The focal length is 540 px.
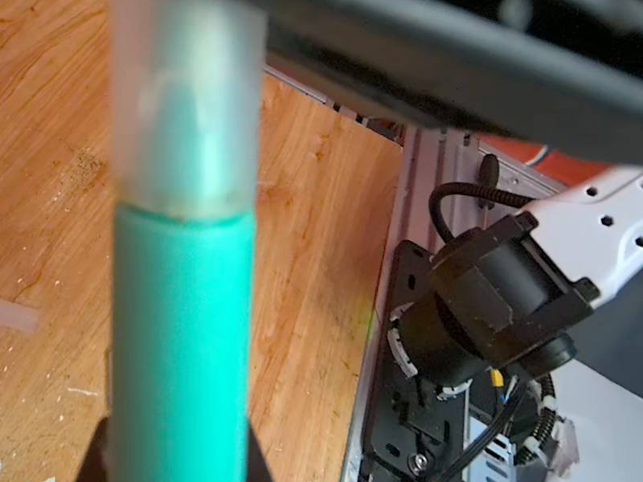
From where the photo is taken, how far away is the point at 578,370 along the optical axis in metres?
0.588

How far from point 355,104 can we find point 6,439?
336 millimetres

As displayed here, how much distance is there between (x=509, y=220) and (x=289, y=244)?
0.178 metres

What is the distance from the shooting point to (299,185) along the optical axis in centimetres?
54.8

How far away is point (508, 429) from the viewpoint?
1.703ft

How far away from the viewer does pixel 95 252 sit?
0.406 metres

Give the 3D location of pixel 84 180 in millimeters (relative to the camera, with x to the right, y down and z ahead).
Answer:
(-201, -46, 432)

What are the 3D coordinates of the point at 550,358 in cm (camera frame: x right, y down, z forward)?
(12.7, 6.1, 39.8)

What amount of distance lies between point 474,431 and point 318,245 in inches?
6.80

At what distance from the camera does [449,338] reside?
0.446m

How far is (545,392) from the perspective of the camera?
0.551 m

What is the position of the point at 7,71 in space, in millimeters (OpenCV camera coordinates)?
(-296, -148, 446)

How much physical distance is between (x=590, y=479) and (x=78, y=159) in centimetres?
46.7

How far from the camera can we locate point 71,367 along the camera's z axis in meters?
0.357

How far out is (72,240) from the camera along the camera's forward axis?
15.78 inches

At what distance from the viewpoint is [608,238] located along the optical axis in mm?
386
